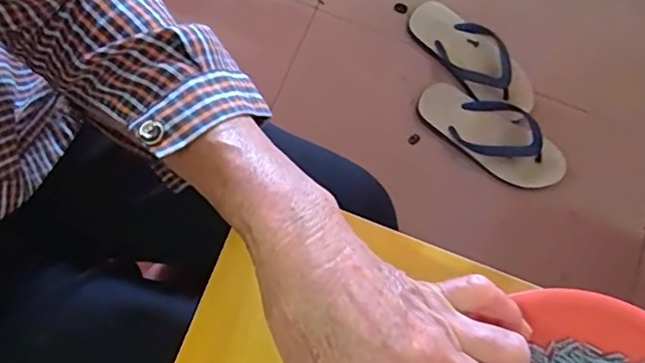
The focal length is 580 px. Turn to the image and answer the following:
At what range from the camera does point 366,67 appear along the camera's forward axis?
943 mm

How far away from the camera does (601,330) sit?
0.34 metres

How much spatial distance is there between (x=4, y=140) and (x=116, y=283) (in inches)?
5.02

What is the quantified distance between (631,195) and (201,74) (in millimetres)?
810

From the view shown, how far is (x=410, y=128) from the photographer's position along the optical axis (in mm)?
937

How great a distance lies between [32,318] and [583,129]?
828 mm

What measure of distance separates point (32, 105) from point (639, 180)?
84.9 cm

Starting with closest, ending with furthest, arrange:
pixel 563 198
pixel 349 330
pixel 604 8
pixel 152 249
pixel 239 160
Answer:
pixel 349 330 < pixel 239 160 < pixel 152 249 < pixel 563 198 < pixel 604 8

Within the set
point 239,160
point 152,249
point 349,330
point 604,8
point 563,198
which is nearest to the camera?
point 349,330

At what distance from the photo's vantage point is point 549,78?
1003mm

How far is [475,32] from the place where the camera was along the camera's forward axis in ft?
3.07

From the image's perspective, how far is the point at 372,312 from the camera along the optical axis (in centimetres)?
26.6

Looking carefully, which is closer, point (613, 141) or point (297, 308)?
point (297, 308)

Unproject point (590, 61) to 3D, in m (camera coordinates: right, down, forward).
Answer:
(0.441, -0.198, 0.998)

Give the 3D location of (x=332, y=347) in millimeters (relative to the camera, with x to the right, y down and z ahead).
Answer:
(4, 73, 259)

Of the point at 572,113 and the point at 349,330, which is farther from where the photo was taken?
the point at 572,113

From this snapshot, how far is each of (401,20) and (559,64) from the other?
0.923 ft

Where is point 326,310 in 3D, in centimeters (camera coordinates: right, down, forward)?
(0.1, 5.8, 26.1)

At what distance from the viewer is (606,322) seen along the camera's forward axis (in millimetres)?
333

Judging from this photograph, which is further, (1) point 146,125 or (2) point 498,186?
(2) point 498,186

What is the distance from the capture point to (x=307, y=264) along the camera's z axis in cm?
26.5

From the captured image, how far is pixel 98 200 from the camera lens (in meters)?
0.46

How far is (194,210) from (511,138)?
0.56 meters
